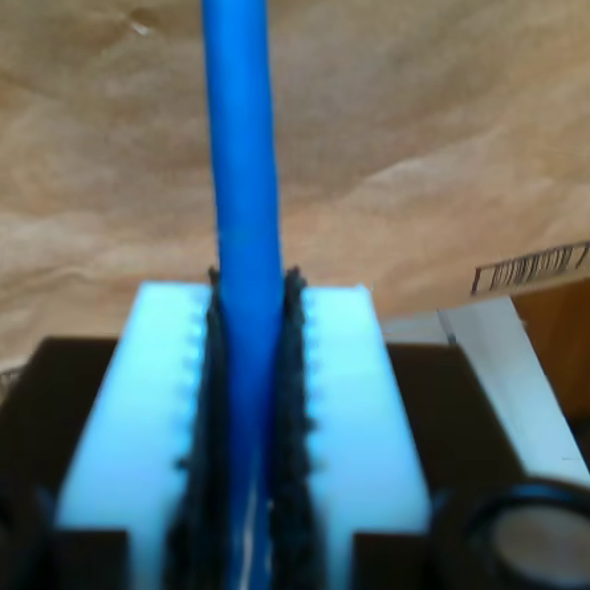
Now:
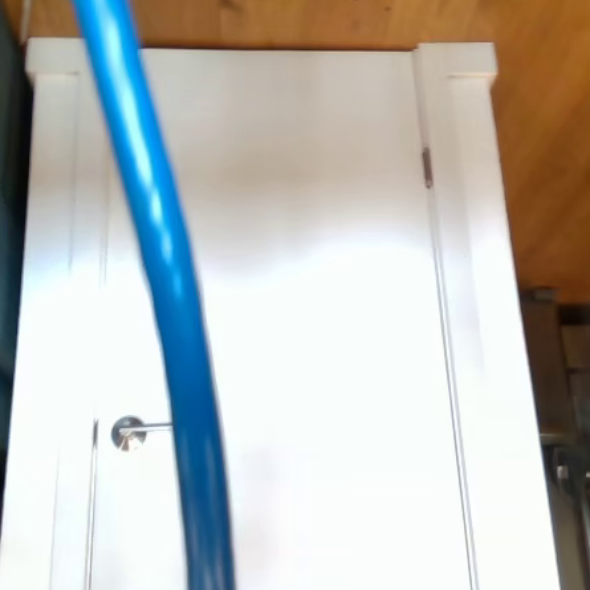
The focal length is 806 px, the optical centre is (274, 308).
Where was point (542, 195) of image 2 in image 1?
[575, 335]
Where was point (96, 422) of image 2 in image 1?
out of view
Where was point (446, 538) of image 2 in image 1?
out of view
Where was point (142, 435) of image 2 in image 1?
out of view
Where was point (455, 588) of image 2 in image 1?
out of view
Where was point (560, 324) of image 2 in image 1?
out of view
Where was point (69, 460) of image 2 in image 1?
out of view
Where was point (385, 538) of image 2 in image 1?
out of view
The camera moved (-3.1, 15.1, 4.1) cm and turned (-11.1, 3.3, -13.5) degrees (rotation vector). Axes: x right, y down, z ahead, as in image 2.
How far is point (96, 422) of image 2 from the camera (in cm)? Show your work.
Match in image 1: out of view, so can't triangulate
Depth by eye ≈ 162.5 cm
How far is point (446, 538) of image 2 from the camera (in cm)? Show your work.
Match in image 1: out of view, so can't triangulate
Depth by eye ≈ 157.0 cm
